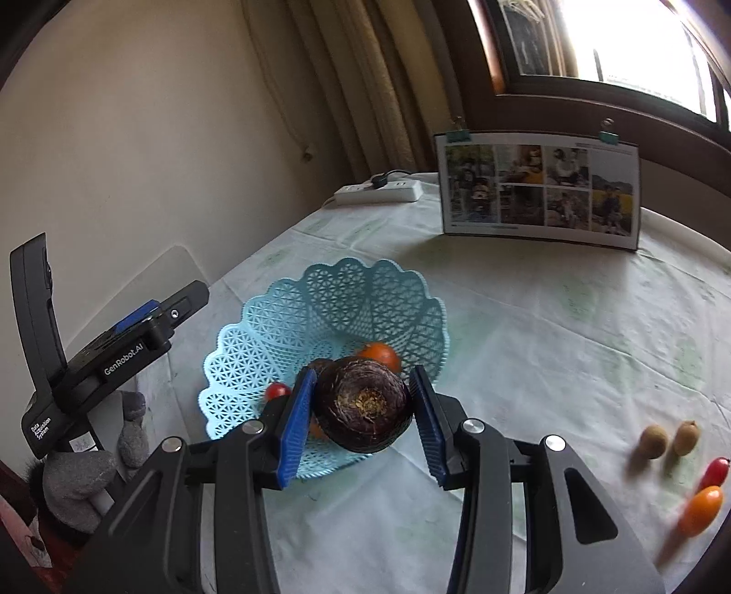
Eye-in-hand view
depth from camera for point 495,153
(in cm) 29.5 centimeters.
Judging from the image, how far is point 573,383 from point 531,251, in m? 0.187 meters.
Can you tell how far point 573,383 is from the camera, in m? 0.171 meters.
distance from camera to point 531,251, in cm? 30.1 centimeters.
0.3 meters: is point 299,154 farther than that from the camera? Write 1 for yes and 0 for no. 1
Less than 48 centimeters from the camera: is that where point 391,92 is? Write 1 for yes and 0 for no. 0
